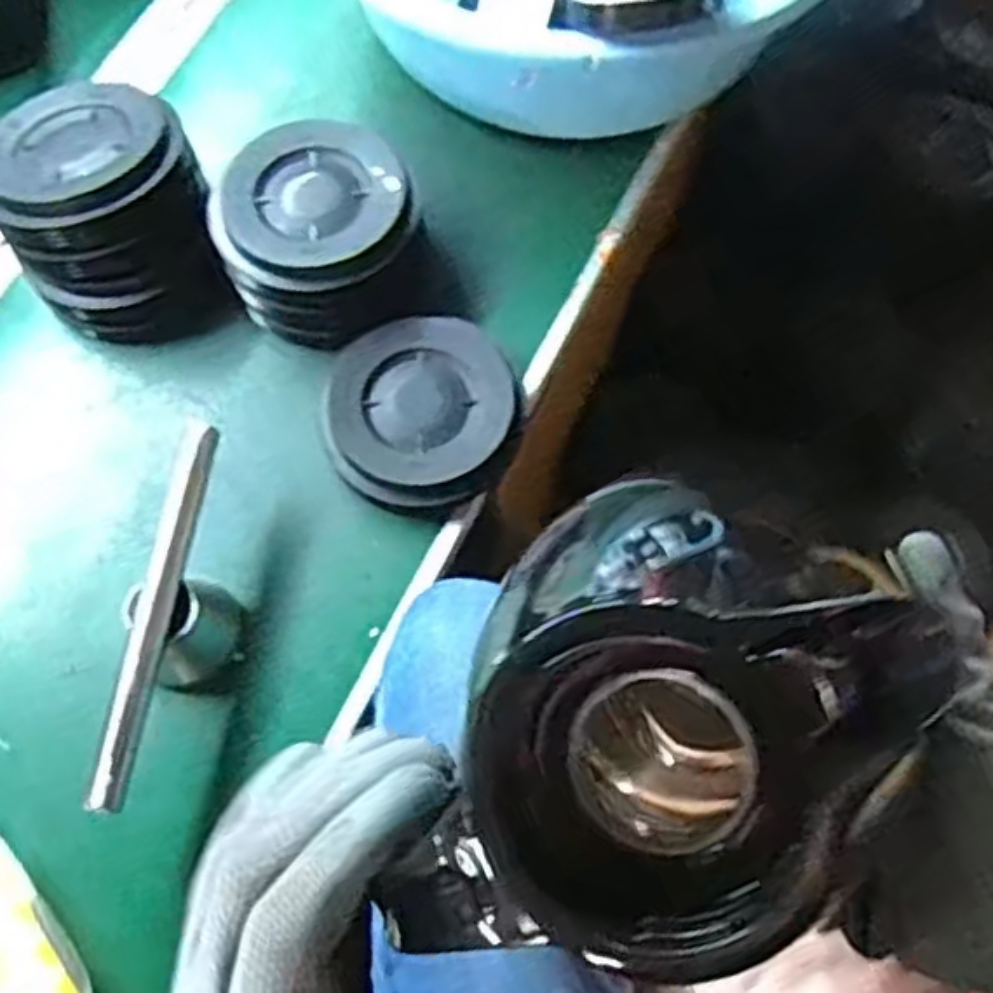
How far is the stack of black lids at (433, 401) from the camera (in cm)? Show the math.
Edge pixels: (322, 410), (519, 410)
Real span parallel to the image plane: about 11.8 cm
Apparent span = 519 - 322 = 197 px
Focal length: about 1040 px
Depth = focal length * real span / apparent span = 1040 * 11.8 / 197 = 62.3 cm
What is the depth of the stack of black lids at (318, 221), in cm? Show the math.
Edge pixels: (318, 119), (318, 349)
Real span parallel to the image plane: about 14.2 cm
Apparent span = 349 - 119 = 230 px
Depth = focal length * real span / apparent span = 1040 * 14.2 / 230 = 64.2 cm
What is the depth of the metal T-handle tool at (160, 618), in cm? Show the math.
Edge pixels: (205, 425), (100, 813)
Real span parallel to the image plane: about 21.5 cm
Apparent span = sqrt((205 - 100)^2 + (813 - 425)^2) = 402 px
Depth = focal length * real span / apparent span = 1040 * 21.5 / 402 = 55.6 cm
